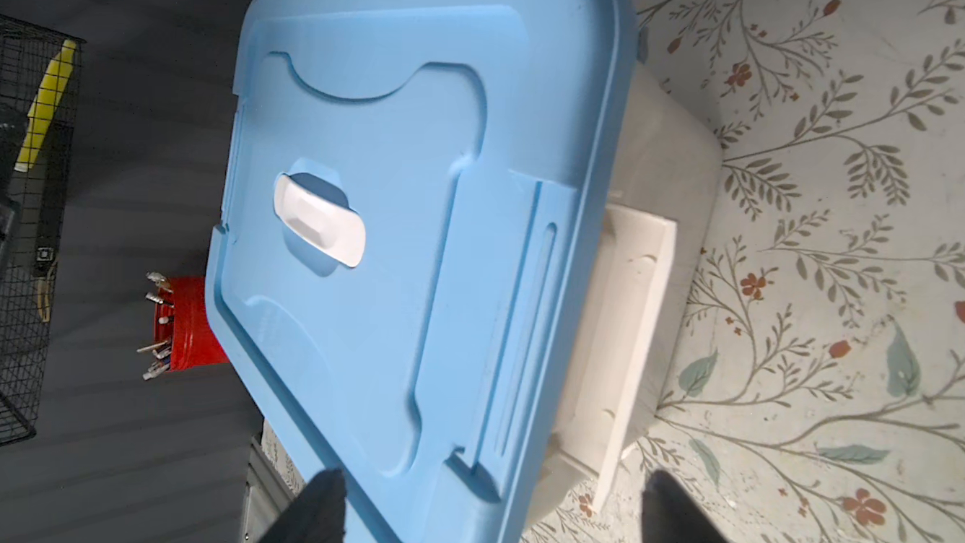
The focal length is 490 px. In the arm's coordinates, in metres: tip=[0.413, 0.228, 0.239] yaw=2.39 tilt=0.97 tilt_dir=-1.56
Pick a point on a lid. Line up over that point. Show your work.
Lid: at (433, 84)
Spot straight below the gripper: (794, 375)
Offset right in the image: about -0.072 m
Offset up in the image: about 0.116 m
Image right, in the arm's axes = (cos(yaw), sin(yaw)) = (cos(2.39), sin(2.39)) = (-0.731, 0.683)
Image up, in the arm's axes = (-sin(yaw), cos(yaw)) = (-0.683, -0.731)
Move = offset right * image right + offset up * image up = -0.072 * (-0.731, 0.683) + 0.116 * (-0.683, -0.731) = (-0.027, -0.134) m
Target = tip + move = (0.413, 0.228) + (-0.027, -0.134) = (0.386, 0.094) m
Length of the move = sqrt((-0.027)^2 + (-0.134)^2) = 0.137 m
Lined up to begin with (within 0.02 m)? 0.137 >= 0.02, so no
